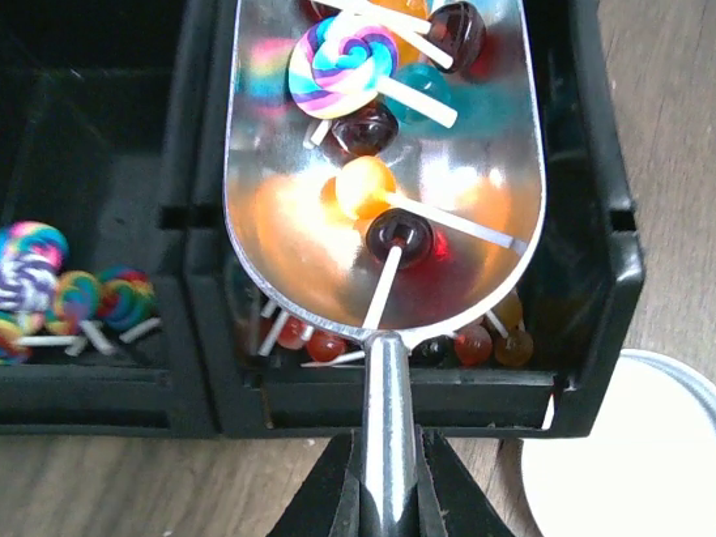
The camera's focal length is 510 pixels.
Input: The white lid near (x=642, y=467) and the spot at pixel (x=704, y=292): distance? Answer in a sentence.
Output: The distance separating the white lid near (x=642, y=467) and the spot at pixel (x=704, y=292) is roughly 7.9 centimeters.
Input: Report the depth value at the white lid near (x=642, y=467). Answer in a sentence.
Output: The white lid near (x=642, y=467) sits 18.5 centimeters from the camera.
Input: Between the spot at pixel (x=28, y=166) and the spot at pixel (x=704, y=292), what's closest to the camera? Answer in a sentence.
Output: Of the spot at pixel (x=28, y=166) and the spot at pixel (x=704, y=292), the shallower in depth is the spot at pixel (x=704, y=292).
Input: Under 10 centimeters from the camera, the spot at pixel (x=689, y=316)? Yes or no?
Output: no
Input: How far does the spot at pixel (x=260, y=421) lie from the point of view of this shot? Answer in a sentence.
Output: The depth at the spot at pixel (x=260, y=421) is 16.1 centimeters.
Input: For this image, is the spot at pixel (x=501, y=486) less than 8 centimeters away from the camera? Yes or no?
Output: no
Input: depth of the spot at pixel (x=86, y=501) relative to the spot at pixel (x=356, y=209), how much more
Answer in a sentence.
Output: The distance from the camera to the spot at pixel (x=86, y=501) exceeds that to the spot at pixel (x=356, y=209) by 6.8 centimeters.
